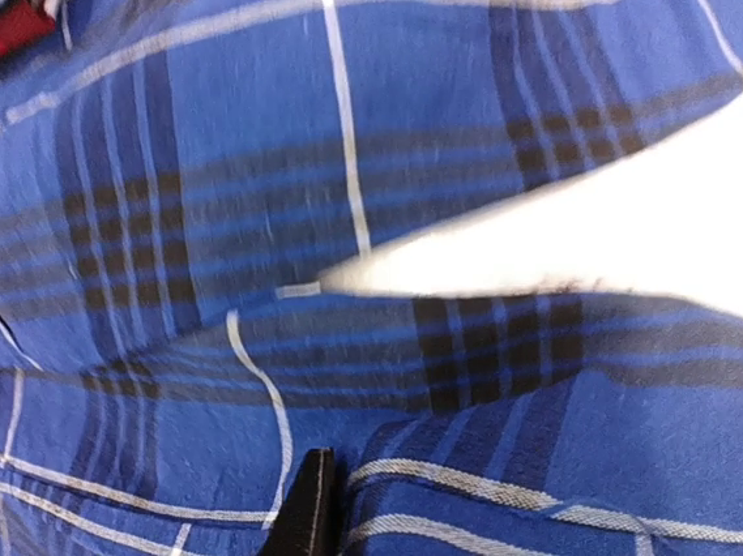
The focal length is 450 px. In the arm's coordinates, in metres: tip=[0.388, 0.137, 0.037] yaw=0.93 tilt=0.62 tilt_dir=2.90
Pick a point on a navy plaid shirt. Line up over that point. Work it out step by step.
Navy plaid shirt: pixel (273, 102)
Spot straight below the gripper: (358, 442)
Error right in the picture ≈ -0.017 m
Error up in the picture ≈ 0.088 m
Picture right, in the arm's axes = (cos(yaw), sin(yaw)) = (cos(0.93), sin(0.93)) = (0.598, 0.802)
Picture up, in the arm's axes = (-sin(yaw), cos(yaw)) = (-0.802, 0.598)
Move = error right · picture right + error up · picture up = -0.017 · (0.598, 0.802) + 0.088 · (-0.802, 0.598) = (-0.081, 0.039) m
New position = tip + move = (0.388, 0.137) + (-0.081, 0.039) = (0.307, 0.176) m
Length of the move = √((-0.081)² + 0.039²) = 0.090 m
Lined up before the move (within 0.02 m)? 0.090 ≥ 0.02, so no
